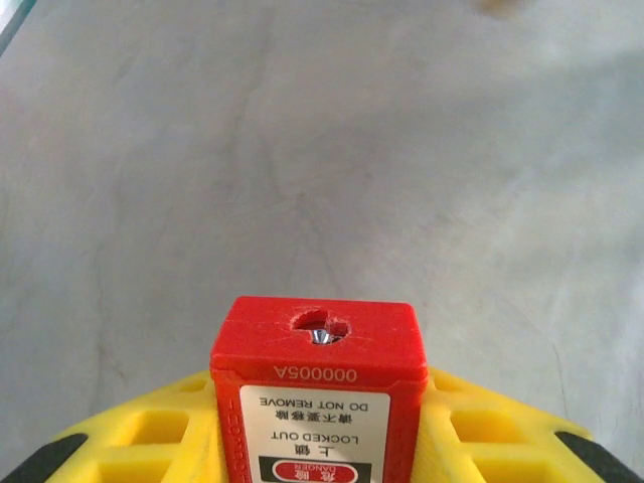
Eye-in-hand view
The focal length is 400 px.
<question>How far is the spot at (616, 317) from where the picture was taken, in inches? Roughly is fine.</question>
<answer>approximately 9 in</answer>
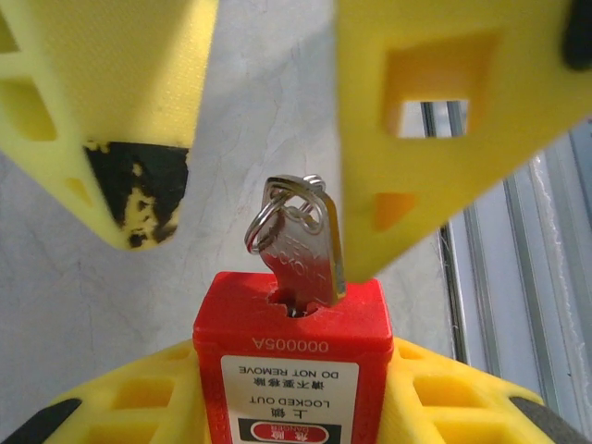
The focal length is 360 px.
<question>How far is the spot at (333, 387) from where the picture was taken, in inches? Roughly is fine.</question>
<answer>approximately 3 in</answer>
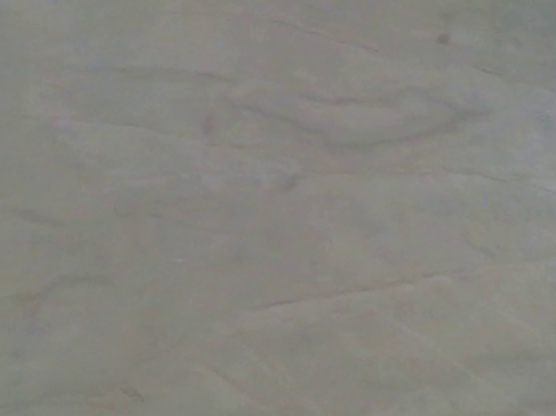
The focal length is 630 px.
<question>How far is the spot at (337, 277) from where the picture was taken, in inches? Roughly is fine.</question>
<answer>approximately 7 in</answer>
